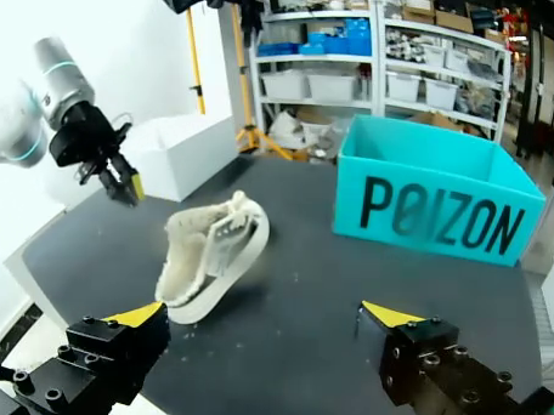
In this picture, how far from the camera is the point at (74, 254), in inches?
About 18.2 inches
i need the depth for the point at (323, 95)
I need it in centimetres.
About 213.2 centimetres
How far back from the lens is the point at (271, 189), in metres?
About 0.618 metres
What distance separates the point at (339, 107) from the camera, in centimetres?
About 232.1 centimetres
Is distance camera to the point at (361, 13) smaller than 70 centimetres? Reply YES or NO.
NO
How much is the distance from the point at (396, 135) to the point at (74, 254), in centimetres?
About 83.4 centimetres
